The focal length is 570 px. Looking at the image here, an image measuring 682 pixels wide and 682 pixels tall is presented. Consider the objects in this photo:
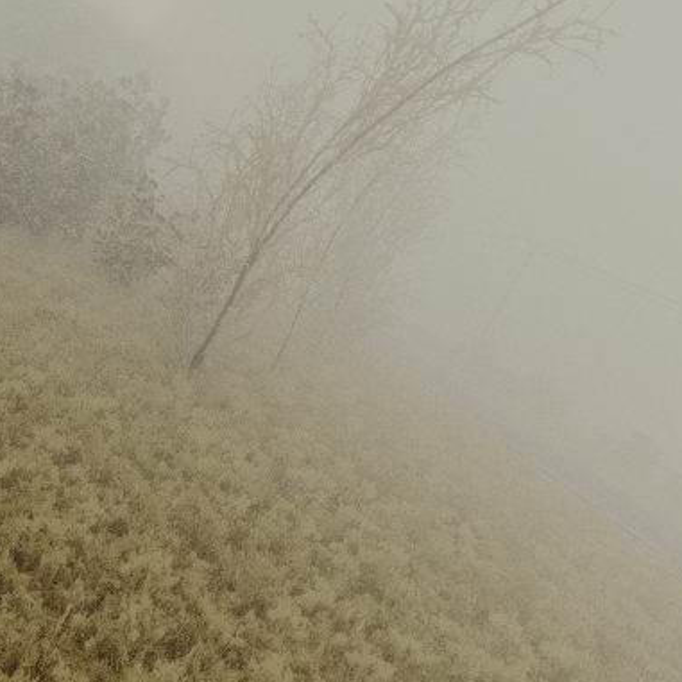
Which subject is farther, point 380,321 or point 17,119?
point 380,321

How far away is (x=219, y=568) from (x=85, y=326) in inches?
314

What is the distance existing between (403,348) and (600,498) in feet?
79.5

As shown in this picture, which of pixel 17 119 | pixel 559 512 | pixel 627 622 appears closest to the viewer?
pixel 627 622

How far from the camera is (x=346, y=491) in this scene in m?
12.1

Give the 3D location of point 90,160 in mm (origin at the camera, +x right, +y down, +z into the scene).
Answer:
(-9075, -6519, 19693)

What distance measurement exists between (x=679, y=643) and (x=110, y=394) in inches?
539

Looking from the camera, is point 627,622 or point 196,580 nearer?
point 196,580

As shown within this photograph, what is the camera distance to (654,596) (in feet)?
51.5

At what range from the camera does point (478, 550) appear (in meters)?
13.4

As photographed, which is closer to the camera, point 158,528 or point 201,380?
point 158,528

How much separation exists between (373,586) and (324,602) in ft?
4.52

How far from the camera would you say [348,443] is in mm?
15403

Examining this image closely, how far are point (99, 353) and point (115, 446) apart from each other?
2.61 m

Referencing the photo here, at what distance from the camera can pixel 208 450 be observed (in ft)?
35.1

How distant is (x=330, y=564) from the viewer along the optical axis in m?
9.48

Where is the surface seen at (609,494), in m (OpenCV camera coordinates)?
(11.58, 6.75, 26.70)

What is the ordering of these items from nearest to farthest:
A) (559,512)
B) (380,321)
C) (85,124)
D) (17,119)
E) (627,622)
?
(627,622) < (17,119) < (559,512) < (85,124) < (380,321)

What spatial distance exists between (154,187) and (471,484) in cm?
1445
